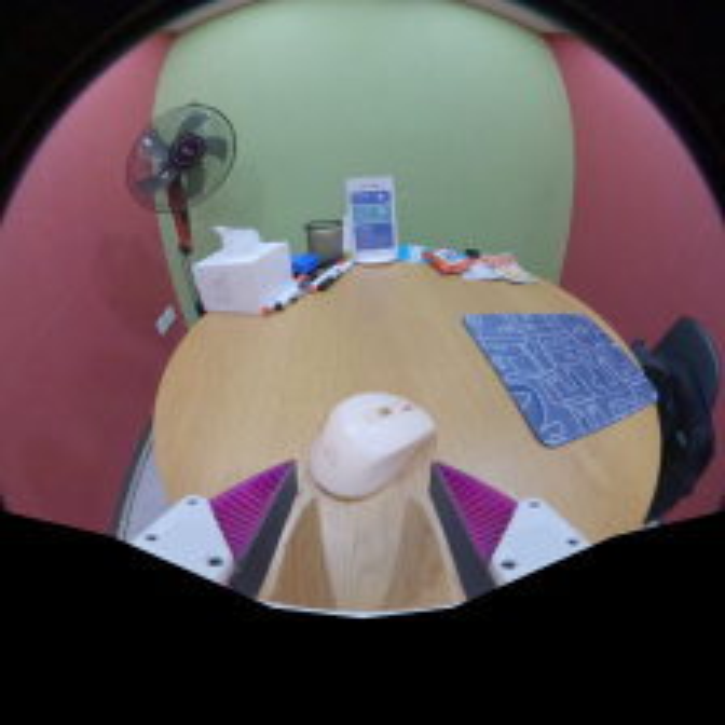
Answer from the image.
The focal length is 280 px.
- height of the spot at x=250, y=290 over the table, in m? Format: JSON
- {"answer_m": 0.047}
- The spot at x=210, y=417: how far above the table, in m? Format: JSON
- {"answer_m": 0.000}
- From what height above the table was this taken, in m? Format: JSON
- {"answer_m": 0.211}
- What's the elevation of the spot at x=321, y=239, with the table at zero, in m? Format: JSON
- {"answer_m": 0.069}
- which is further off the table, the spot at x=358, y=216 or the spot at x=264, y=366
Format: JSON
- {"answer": "spot at x=358, y=216"}
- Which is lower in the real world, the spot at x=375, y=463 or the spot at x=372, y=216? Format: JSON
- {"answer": "spot at x=375, y=463"}
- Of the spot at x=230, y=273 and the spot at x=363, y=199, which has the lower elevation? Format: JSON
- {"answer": "spot at x=230, y=273"}
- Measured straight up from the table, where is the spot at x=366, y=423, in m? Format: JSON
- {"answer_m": 0.042}
